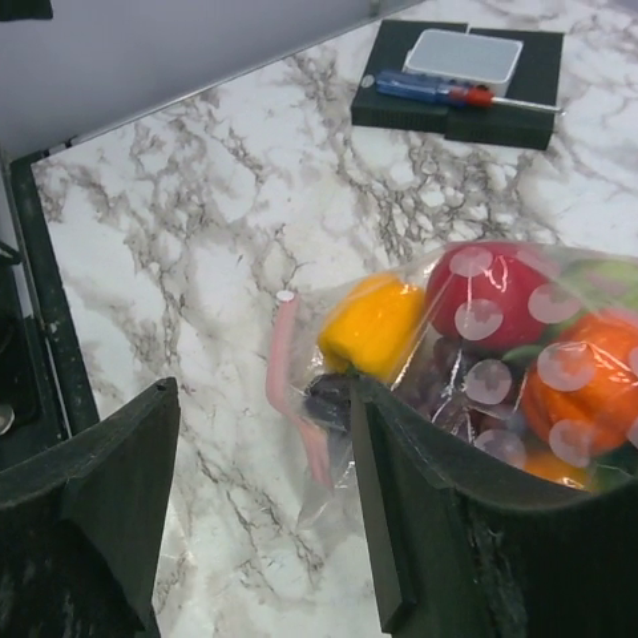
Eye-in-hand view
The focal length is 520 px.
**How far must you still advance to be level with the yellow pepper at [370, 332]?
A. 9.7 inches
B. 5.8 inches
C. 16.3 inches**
B.

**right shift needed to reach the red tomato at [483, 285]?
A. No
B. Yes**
B.

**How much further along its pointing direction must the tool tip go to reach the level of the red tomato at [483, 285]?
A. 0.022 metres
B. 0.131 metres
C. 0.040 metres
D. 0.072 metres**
B.

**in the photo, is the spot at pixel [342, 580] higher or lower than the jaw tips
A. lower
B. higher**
A.

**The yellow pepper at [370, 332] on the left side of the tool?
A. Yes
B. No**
B.

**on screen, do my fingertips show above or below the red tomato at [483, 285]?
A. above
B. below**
B.

